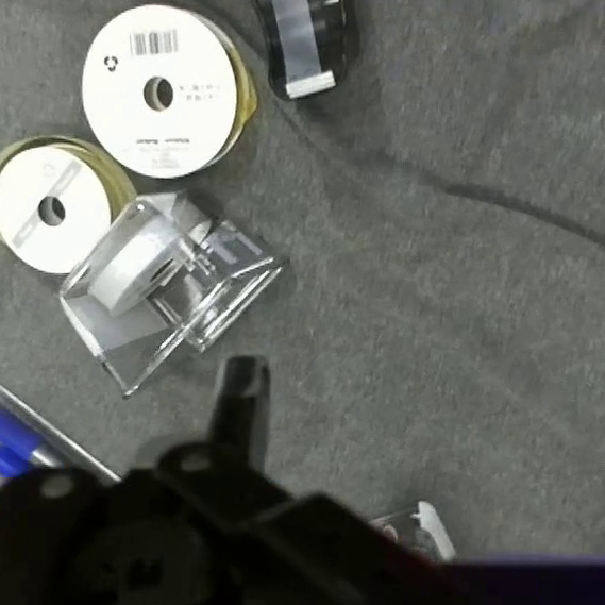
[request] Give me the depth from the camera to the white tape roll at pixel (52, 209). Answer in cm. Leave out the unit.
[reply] 52
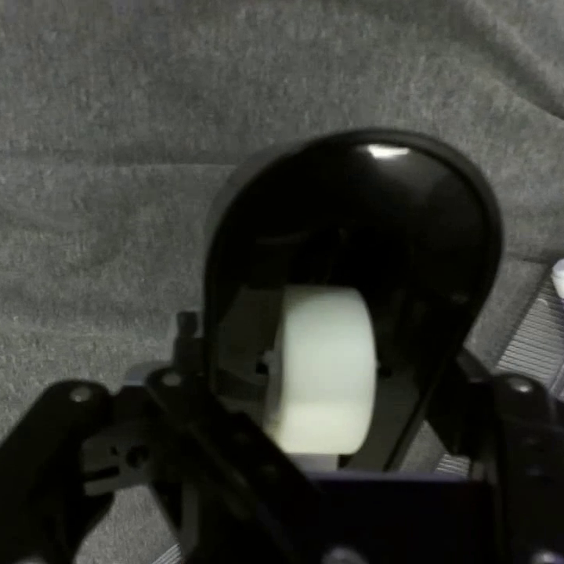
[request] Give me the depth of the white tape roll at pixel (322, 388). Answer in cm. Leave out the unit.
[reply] 14
